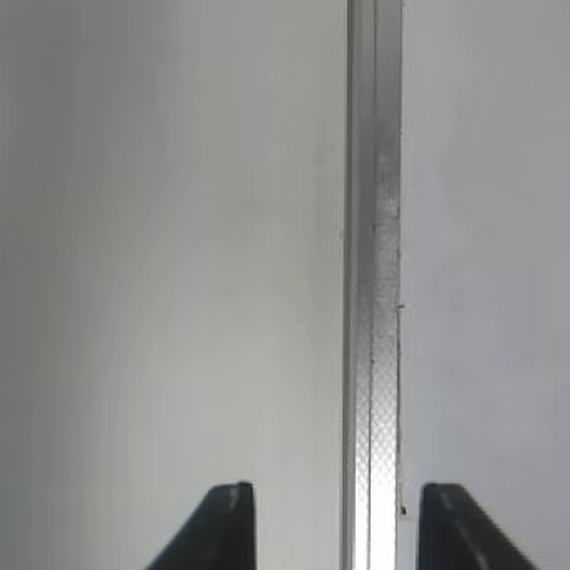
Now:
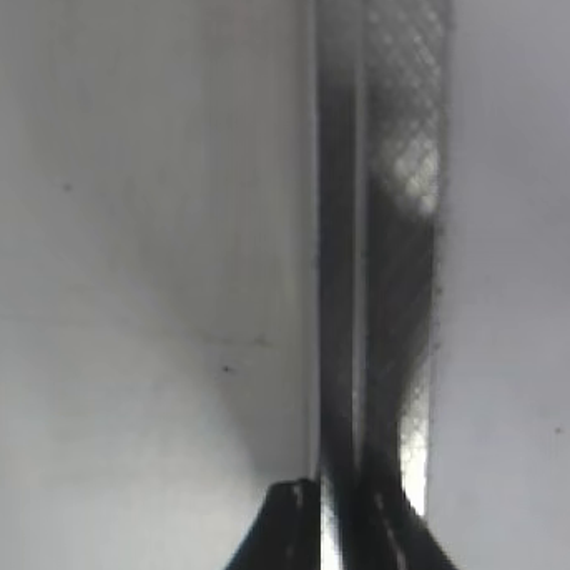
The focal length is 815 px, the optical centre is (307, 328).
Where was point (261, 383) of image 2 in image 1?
[335, 162]
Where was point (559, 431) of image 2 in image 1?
[452, 192]
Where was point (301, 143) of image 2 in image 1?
[355, 69]
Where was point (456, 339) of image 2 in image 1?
[410, 148]
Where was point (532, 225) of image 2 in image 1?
[436, 104]
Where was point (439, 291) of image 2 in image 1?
[404, 128]
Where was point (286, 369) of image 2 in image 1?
[345, 157]
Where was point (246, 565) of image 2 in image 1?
on the gripper
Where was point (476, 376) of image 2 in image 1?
[418, 165]
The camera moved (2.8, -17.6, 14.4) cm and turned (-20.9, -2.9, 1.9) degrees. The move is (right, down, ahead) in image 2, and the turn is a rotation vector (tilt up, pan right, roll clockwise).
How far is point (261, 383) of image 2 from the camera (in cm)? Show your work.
Same point in image 1: (335, 162)
Lens distortion: small
Corrected for the turn = (335, 162) rotated by (20.9, 2.9, -1.9) degrees = (373, -192)
Shift in y = -192 - 383 = -575 px
Pixels from centre = -192 - 328 = -520 px
Depth = (focal length × move down - pixels from centre × move ahead) / shift = (815 × (-17.6) - (-520) × 14.4) / (-575) = (-14344 - (-7488)) / (-575) = -6856 / (-575) = 11.9 cm
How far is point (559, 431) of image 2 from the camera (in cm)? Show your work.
Same point in image 1: (452, 192)
Lens distortion: small
Corrected for the turn = (452, 192) rotated by (20.9, 2.9, -1.9) degrees = (509, -160)
Shift in y = -160 - 431 = -591 px
Pixels from centre = -160 - 328 = -488 px
Depth = (focal length × move down - pixels from centre × move ahead) / shift = (815 × (-17.6) - (-488) × 14.4) / (-591) = (-14344 - (-7027.2)) / (-591) = -7316.8 / (-591) = 12.4 cm
